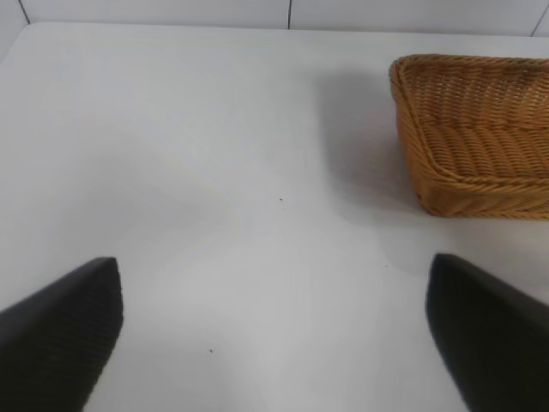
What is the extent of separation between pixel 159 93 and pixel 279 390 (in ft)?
1.28

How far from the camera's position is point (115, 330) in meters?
0.12

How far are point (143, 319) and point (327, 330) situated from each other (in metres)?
0.15

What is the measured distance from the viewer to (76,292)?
0.10 m

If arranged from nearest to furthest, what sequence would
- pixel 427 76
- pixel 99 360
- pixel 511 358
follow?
pixel 511 358
pixel 99 360
pixel 427 76

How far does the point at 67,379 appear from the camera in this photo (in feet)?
0.31

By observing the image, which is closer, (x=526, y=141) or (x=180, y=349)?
(x=180, y=349)

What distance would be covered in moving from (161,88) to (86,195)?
0.605 feet

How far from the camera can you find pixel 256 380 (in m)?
0.35

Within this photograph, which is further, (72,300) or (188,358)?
(188,358)

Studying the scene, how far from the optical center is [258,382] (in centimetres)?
34.8

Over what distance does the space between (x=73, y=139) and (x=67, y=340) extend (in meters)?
0.46

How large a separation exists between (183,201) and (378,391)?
25.6cm

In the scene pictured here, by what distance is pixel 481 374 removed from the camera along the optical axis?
3.87 inches

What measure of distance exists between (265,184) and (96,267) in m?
0.37

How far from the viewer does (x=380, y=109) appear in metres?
0.57

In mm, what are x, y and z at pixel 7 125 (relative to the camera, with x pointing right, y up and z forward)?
(-314, 79, 514)

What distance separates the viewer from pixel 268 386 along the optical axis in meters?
0.35

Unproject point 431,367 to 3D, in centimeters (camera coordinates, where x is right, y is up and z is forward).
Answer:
(12.4, -14.1, 36.3)

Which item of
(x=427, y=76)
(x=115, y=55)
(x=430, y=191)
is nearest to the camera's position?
(x=430, y=191)

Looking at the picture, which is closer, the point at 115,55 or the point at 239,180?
the point at 239,180

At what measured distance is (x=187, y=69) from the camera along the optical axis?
1.969 ft

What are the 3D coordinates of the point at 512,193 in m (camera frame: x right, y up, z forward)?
(0.206, 0.001, 0.395)
